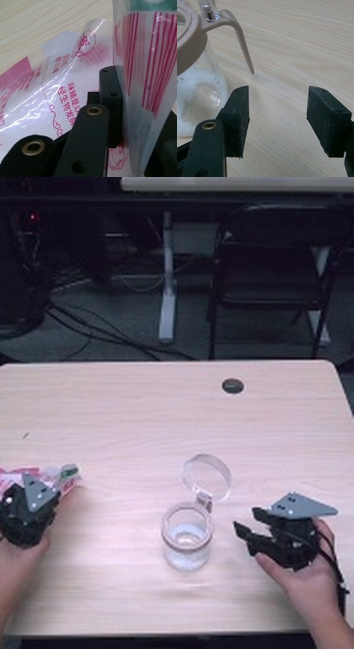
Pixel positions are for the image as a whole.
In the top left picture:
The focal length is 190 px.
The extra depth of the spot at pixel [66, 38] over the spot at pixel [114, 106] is 11.1 cm.
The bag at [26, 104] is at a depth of 14.7 cm.
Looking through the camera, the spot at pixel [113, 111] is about 8.3 cm away.
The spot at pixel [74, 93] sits 13.8 cm from the camera.
